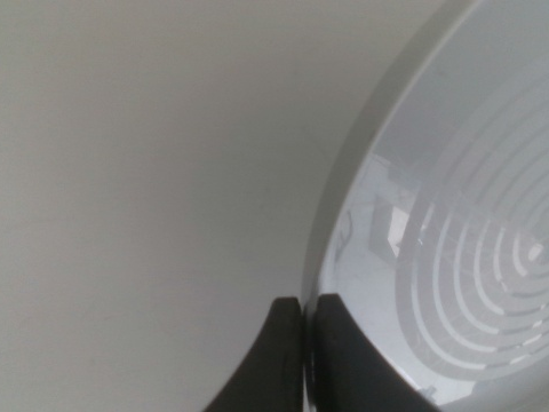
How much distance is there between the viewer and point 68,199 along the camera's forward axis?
0.200 m

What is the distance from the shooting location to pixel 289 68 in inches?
7.71

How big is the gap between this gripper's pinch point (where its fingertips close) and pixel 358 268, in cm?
2.1

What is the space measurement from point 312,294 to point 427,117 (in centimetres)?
5.4

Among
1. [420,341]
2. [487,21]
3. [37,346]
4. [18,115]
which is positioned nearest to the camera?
[487,21]

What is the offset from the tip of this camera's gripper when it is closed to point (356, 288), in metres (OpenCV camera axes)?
(0.012, -0.010, 0.010)

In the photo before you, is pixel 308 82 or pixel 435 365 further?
pixel 308 82

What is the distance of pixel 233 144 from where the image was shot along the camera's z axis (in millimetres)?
201

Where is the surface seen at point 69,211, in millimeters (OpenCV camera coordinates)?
(-78, 2, 201)

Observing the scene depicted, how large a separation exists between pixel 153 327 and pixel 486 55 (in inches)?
6.46

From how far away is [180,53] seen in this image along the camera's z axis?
0.189m

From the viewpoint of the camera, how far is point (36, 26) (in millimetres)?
183

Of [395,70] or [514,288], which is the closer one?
[514,288]

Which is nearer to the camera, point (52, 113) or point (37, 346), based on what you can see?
point (52, 113)

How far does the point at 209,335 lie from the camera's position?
8.69 inches

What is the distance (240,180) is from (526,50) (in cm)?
11.6

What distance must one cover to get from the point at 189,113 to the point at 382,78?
7.6 centimetres

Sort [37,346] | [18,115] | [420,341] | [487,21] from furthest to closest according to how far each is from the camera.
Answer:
[37,346], [18,115], [420,341], [487,21]

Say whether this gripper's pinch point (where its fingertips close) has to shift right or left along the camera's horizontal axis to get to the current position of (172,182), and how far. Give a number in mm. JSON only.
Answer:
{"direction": "left", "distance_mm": 48}

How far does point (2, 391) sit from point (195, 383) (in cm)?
7.6

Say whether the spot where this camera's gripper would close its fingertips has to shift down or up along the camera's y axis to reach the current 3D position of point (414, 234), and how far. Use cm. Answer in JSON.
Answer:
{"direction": "up", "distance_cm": 2.4}

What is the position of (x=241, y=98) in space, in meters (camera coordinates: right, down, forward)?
(-0.012, -0.040, 0.196)

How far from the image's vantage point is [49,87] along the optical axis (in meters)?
0.189

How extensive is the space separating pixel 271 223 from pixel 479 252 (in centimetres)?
9.5

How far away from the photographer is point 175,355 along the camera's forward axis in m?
0.221

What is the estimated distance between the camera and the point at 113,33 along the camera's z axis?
18.6cm

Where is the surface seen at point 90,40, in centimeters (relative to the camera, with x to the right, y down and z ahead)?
(-6.4, -5.8, 18.6)
